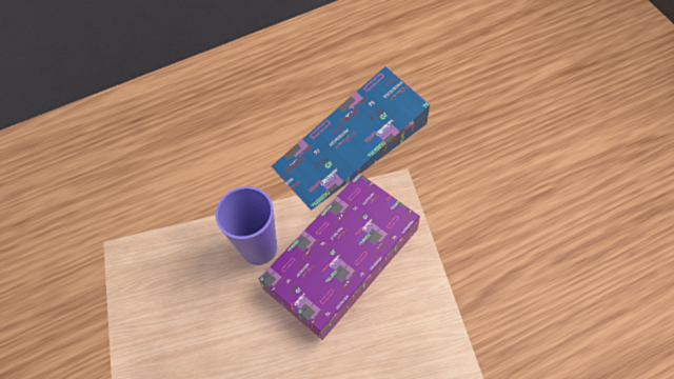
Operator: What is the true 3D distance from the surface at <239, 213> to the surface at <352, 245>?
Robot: 144 millimetres.
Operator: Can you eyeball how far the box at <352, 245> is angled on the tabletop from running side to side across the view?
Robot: 49 degrees.
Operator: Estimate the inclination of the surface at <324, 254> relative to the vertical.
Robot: 90 degrees.
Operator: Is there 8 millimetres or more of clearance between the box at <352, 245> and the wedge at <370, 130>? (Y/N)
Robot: Y.
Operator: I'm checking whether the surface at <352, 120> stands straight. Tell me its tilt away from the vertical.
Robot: 78 degrees.
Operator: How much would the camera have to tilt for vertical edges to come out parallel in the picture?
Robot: 61 degrees.
